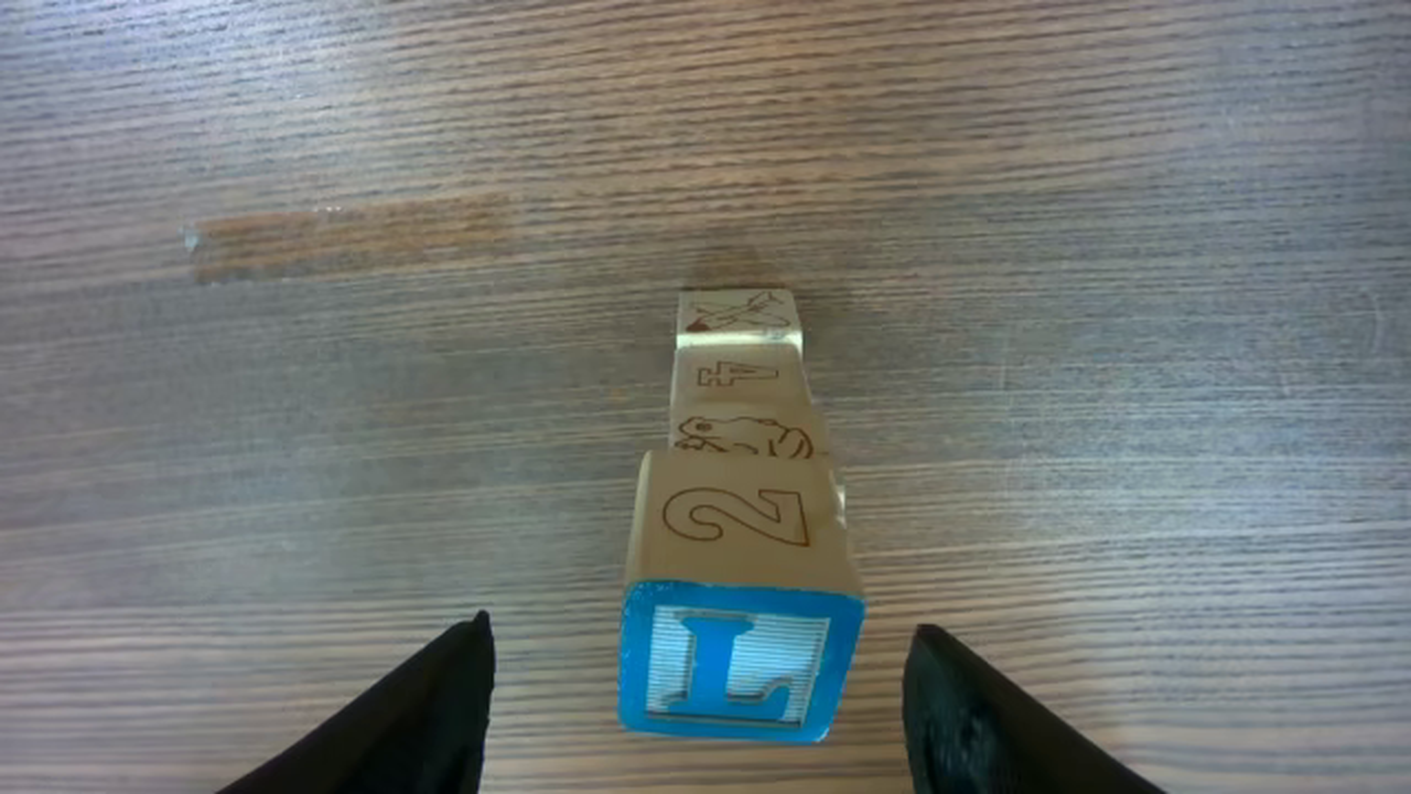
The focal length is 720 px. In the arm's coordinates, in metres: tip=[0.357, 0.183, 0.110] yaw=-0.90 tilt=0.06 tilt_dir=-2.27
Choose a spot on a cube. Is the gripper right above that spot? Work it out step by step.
Cube: pixel (741, 607)
Spot straight below the gripper: (697, 655)
Error right in the image ≈ 0.006 m
Error up in the image ≈ 0.008 m
Image right, in the arm's axes = (cos(yaw), sin(yaw)) = (cos(-0.90), sin(-0.90)) = (0.622, -0.783)
Image up, in the arm's axes = (-sin(yaw), cos(yaw)) = (0.783, 0.622)
Move = error right · image right + error up · image up = 0.006 · (0.622, -0.783) + 0.008 · (0.783, 0.622) = (0.010, 0.000) m
Target = tip + move = (0.357, 0.183) + (0.010, 0.000) = (0.367, 0.183) m
Distance to move = √(0.010² + 0.000²) = 0.010 m
Lined up (within 0.02 m)? 0.010 < 0.02, so yes
